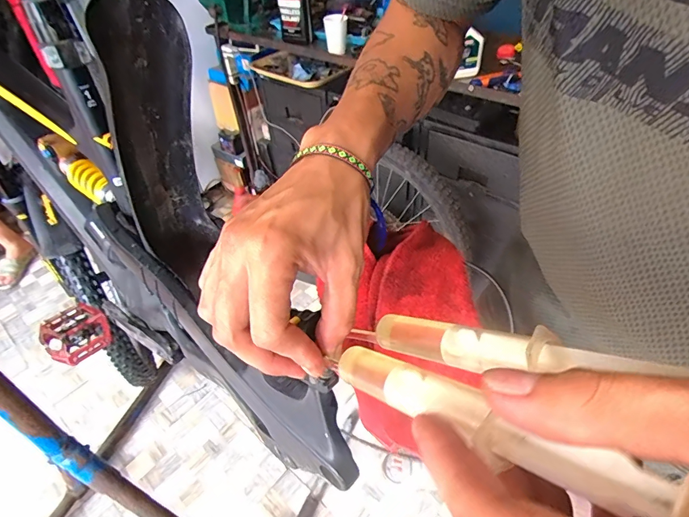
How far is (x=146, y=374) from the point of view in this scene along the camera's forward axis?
3.649ft

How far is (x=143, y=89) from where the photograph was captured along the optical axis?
0.394m

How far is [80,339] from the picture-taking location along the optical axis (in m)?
0.648

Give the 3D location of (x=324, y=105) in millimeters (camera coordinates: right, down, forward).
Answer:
(-67, -523, 1355)

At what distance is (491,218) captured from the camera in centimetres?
114.2

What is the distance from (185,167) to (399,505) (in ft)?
3.521

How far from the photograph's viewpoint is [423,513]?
109.2cm

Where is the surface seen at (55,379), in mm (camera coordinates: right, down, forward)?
(-1048, 438, 1411)

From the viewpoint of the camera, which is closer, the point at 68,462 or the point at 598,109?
the point at 598,109

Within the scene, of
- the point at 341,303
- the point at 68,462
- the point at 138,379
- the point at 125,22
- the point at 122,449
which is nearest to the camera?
the point at 341,303

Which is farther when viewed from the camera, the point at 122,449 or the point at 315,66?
the point at 315,66

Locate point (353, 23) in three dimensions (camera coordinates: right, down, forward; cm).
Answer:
(2.8, -76.1, 129.1)

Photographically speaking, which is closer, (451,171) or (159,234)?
(159,234)

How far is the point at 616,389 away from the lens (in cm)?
10.6

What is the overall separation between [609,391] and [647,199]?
0.209 meters

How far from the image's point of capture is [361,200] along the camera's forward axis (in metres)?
0.237

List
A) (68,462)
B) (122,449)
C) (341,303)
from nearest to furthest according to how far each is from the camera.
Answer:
(341,303) < (68,462) < (122,449)

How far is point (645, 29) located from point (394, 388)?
0.205m

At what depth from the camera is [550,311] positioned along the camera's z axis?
0.411m

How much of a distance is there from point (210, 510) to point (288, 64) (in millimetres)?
1502

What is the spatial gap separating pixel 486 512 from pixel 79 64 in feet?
1.828

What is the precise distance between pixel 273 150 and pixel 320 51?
0.657 m

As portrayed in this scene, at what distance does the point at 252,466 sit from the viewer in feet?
3.941
